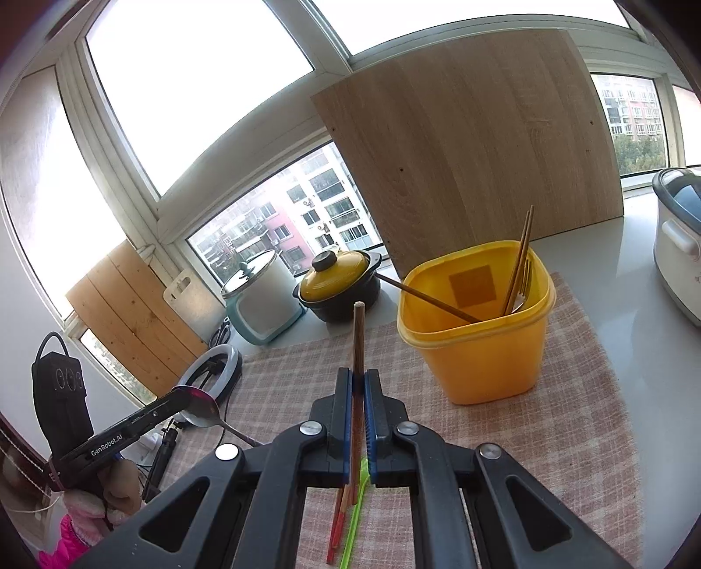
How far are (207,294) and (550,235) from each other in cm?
95.9

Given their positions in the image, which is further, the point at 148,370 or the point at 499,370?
the point at 148,370

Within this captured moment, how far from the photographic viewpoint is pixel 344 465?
68 mm

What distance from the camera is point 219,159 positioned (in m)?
0.509

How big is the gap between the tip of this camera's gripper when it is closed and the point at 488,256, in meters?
0.213

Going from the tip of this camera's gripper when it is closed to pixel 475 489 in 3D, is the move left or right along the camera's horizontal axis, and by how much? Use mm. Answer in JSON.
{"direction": "right", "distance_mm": 33}

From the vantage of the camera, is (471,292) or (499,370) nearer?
(499,370)

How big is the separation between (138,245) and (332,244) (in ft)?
2.067

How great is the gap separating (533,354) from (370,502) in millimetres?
230

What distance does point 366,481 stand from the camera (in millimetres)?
259

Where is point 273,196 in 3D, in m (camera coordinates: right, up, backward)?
(-0.205, 0.277, -0.632)

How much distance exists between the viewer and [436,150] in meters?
0.394

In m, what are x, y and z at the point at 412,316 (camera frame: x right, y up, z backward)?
(0.061, -0.012, -0.270)

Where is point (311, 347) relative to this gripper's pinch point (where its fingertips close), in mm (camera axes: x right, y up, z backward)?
(-82, -47, -385)

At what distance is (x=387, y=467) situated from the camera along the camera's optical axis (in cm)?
6.6

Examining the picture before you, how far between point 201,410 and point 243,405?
0.970 feet

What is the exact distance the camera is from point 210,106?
17.75 inches

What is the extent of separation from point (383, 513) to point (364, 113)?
1.900ft

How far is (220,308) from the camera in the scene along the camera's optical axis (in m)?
0.843

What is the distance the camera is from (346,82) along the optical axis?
355mm

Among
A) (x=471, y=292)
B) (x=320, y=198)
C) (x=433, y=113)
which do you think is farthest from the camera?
(x=320, y=198)

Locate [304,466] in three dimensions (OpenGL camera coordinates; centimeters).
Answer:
(-1.4, -4.6, -6.6)

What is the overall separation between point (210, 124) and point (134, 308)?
0.523 meters

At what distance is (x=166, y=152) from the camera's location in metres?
0.533

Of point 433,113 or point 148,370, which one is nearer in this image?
point 433,113

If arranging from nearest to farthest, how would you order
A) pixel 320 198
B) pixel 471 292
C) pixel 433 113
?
1. pixel 471 292
2. pixel 433 113
3. pixel 320 198

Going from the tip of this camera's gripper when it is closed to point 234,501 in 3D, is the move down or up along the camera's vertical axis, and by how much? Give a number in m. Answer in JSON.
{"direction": "down", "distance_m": 0.017}
